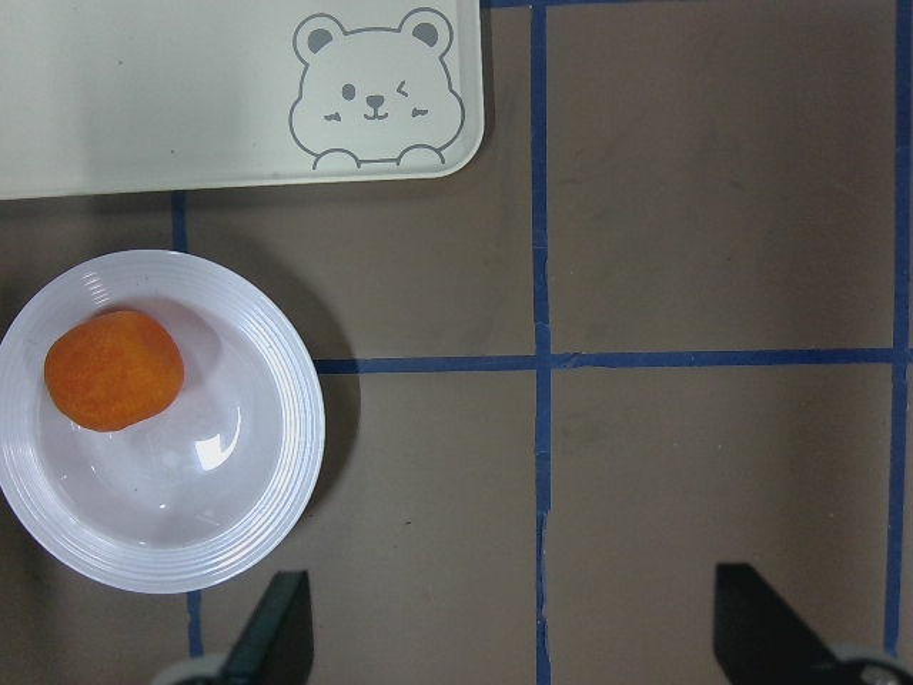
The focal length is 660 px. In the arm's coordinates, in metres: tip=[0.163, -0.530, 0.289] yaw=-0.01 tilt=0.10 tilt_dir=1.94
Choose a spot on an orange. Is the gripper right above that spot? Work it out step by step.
Orange: at (116, 367)
Spot straight below the gripper: (495, 428)
Error right in the picture ≈ -0.219 m
Error up in the picture ≈ 0.047 m
Picture right, in the arm's axes = (cos(yaw), sin(yaw)) = (cos(-0.01), sin(-0.01)) = (1.000, -0.010)
Picture up, in the arm's axes = (-sin(yaw), cos(yaw)) = (0.010, 1.000)
Move = error right × picture right + error up × picture up = -0.219 × (1.000, -0.010) + 0.047 × (0.010, 1.000) = (-0.219, 0.049) m
Goal = tip + move = (0.163, -0.530) + (-0.219, 0.049) = (-0.056, -0.481) m
Distance to move = √((-0.219)² + 0.049²) = 0.224 m
Lined up (within 0.02 m)? 0.224 ≥ 0.02, so no
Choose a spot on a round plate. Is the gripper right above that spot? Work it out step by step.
Round plate: at (169, 503)
Spot straight below the gripper: (495, 428)
Error right in the picture ≈ -0.222 m
Error up in the picture ≈ -0.048 m
Picture right, in the arm's axes = (cos(yaw), sin(yaw)) = (cos(-0.01), sin(-0.01)) = (1.000, -0.010)
Picture up, in the arm's axes = (-sin(yaw), cos(yaw)) = (0.010, 1.000)
Move = error right × picture right + error up × picture up = -0.222 × (1.000, -0.010) + (-0.048) × (0.010, 1.000) = (-0.222, -0.046) m
Goal = tip + move = (0.163, -0.530) + (-0.222, -0.046) = (-0.059, -0.576) m
Distance to move = √((-0.222)² + (-0.046)²) = 0.227 m
Lined up (within 0.02 m)? 0.227 ≥ 0.02, so no
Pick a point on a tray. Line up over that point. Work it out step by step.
Tray: at (129, 96)
Spot straight below the gripper: (495, 428)
Error right in the picture ≈ -0.239 m
Error up in the picture ≈ 0.225 m
Picture right, in the arm's axes = (cos(yaw), sin(yaw)) = (cos(-0.01), sin(-0.01)) = (1.000, -0.010)
Picture up, in the arm's axes = (-sin(yaw), cos(yaw)) = (0.010, 1.000)
Move = error right × picture right + error up × picture up = -0.239 × (1.000, -0.010) + 0.225 × (0.010, 1.000) = (-0.237, 0.227) m
Goal = tip + move = (0.163, -0.530) + (-0.237, 0.227) = (-0.074, -0.303) m
Distance to move = √((-0.237)² + 0.227²) = 0.328 m
Lined up before the move (within 0.02 m)? 0.328 ≥ 0.02, so no
